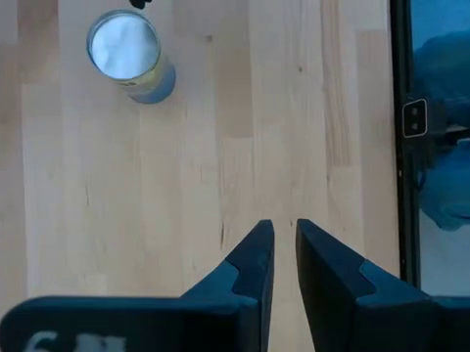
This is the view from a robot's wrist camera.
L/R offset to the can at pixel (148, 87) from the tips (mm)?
120 mm left

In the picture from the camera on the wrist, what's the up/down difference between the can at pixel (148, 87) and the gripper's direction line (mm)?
33 mm up

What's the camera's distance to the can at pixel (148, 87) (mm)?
~332 mm

